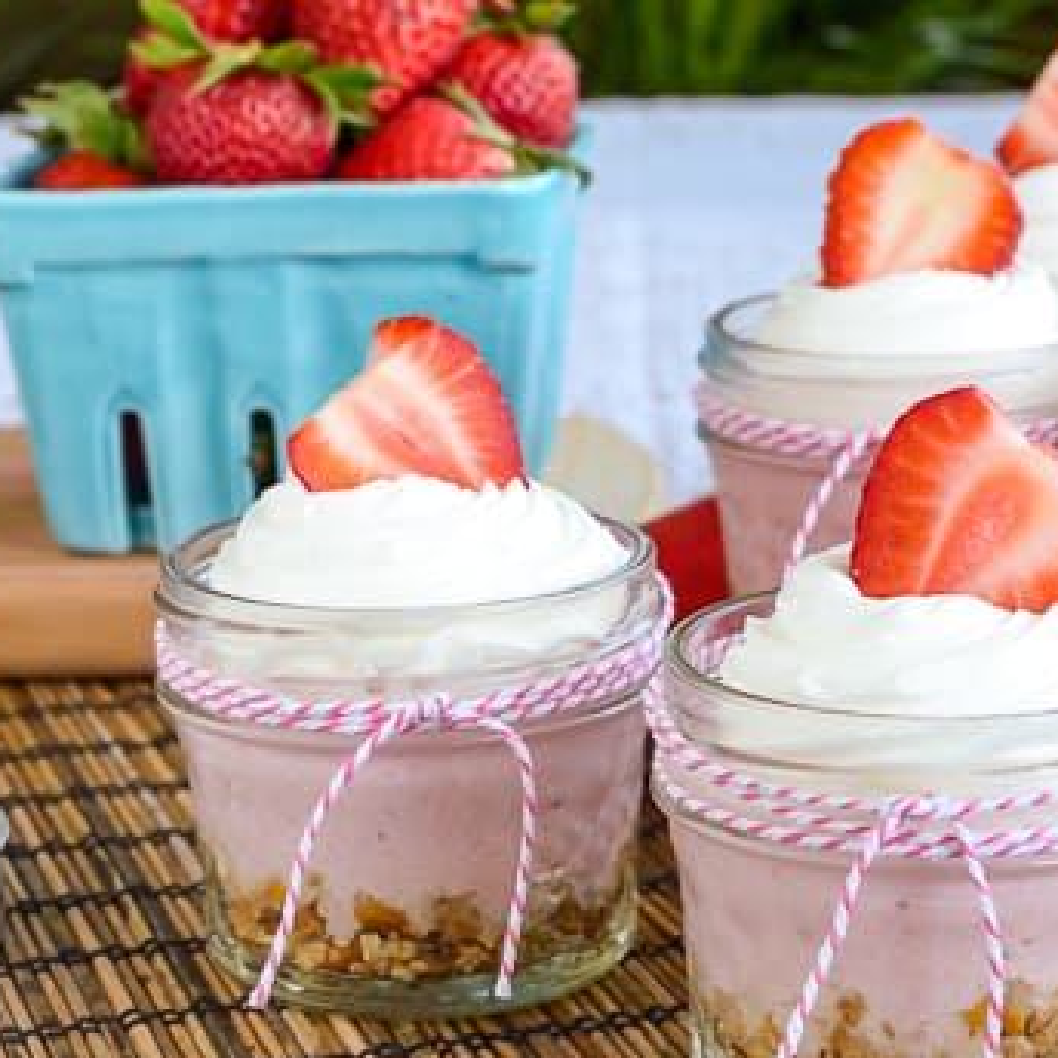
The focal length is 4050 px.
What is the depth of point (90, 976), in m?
0.599
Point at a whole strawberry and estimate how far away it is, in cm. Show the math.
Location: (238, 127)
Edges: (149, 124), (333, 133)
Size in the image = √((333 − 149)² + (133 − 124)²) = 184 px
True size ≈ 3.3 cm
Depth = focal length × true size ÷ size in the image = 4050 × 3.3 ÷ 184 = 72.6 cm
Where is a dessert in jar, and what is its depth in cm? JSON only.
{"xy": [939, 813], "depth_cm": 51.3}
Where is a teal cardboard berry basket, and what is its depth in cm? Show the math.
Location: (244, 324)
Edges: (16, 373), (570, 256)
Size in the image = √((570 − 16)² + (373 − 256)²) = 566 px
True size ≈ 10.4 cm
Depth = focal length × true size ÷ size in the image = 4050 × 10.4 ÷ 566 = 74.4 cm
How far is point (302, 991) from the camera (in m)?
0.582
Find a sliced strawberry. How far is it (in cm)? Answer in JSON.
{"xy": [985, 512], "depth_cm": 53.3}
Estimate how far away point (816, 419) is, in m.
0.652
